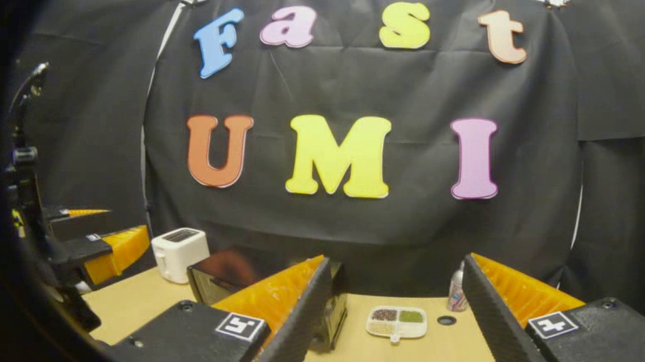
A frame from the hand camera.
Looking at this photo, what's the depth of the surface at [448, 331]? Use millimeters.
527 millimeters
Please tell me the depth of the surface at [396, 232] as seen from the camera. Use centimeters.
83 centimeters
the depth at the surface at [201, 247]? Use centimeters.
88 centimeters
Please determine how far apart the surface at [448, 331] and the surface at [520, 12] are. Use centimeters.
141 centimeters
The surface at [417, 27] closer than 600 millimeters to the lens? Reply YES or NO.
NO
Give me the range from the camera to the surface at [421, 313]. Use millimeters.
619 millimeters
